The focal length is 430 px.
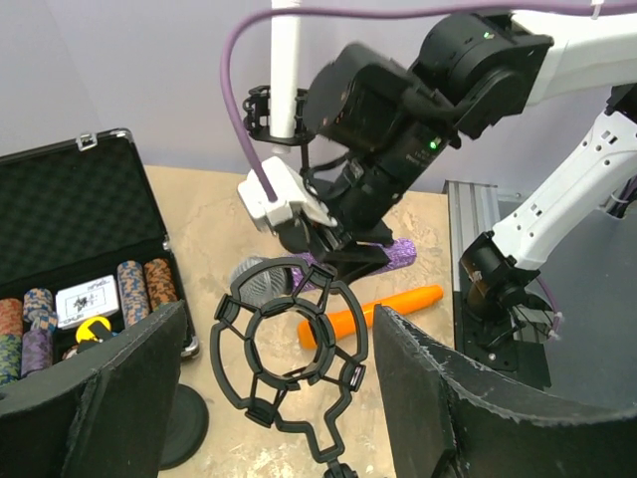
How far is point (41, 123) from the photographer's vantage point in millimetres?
746

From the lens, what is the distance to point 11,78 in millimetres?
676

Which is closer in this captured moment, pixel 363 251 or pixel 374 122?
pixel 374 122

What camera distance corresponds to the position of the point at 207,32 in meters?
0.724

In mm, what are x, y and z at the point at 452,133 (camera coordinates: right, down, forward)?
(103, -81, 334)

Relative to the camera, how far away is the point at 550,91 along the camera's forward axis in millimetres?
335

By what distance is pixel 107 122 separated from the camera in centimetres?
90.4

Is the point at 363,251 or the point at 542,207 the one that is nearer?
the point at 363,251

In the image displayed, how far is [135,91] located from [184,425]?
2.091 ft

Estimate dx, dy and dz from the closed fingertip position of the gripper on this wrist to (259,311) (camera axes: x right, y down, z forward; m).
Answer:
(-0.020, 0.016, 0.096)

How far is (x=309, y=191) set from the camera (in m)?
0.372

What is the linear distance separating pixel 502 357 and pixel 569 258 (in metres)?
0.247

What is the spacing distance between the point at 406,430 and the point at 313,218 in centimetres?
26.4

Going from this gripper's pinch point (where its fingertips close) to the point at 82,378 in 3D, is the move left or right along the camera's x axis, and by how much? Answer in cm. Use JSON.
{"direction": "left", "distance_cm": 3.1}

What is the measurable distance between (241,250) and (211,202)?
5.71 inches

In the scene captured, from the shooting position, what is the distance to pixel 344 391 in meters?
0.252

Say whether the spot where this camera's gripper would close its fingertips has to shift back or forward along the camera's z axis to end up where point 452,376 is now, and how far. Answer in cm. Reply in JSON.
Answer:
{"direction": "back", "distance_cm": 6.3}

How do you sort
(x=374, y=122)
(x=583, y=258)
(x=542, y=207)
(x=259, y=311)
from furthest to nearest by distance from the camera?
1. (x=583, y=258)
2. (x=542, y=207)
3. (x=374, y=122)
4. (x=259, y=311)

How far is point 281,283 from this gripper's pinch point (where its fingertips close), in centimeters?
13.2

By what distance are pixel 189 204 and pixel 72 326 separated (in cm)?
31.5

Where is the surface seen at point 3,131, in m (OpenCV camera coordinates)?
(-0.514, -0.175, 0.671)

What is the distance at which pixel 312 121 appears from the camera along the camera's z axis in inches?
13.21

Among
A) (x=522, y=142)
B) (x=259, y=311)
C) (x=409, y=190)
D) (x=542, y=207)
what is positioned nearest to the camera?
(x=259, y=311)

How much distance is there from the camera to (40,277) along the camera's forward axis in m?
0.672

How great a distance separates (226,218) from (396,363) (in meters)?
0.734

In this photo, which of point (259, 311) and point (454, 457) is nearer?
point (454, 457)

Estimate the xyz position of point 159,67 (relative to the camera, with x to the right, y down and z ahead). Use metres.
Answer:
(-0.297, -0.321, 0.786)
